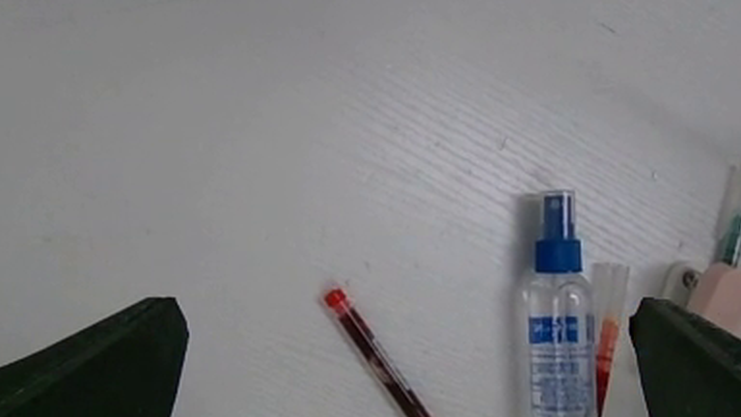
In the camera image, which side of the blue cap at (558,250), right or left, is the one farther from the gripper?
Right
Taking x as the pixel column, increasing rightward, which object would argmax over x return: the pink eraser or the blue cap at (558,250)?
The pink eraser
